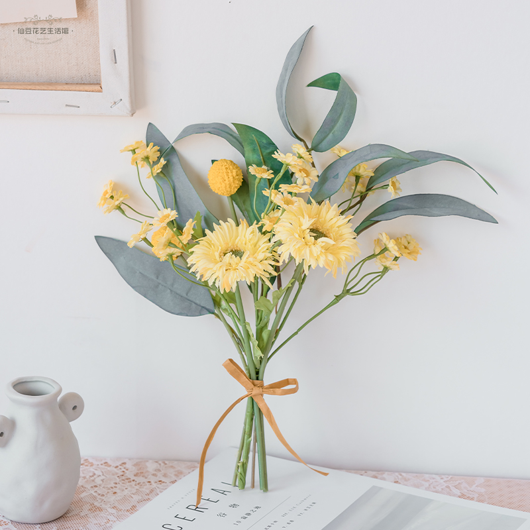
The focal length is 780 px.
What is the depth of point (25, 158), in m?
0.820
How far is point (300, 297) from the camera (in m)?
0.823
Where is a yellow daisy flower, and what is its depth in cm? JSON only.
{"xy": [233, 256], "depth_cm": 71.1}
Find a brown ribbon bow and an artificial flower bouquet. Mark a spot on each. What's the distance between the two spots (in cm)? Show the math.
Brown ribbon bow: pixel (260, 401), depth: about 77.1 cm
Artificial flower bouquet: pixel (268, 237), depth: about 72.6 cm
Difference across the image: about 16.0 cm
Depth difference = 77.1 - 72.6 = 4.5 cm
Total distance = sqrt(difference across the image^2 + depth difference^2) = sqrt(16.0^2 + 4.5^2) = 16.6 cm
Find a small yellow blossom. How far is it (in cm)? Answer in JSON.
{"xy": [224, 177], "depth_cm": 76.3}
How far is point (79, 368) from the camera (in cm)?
86.6
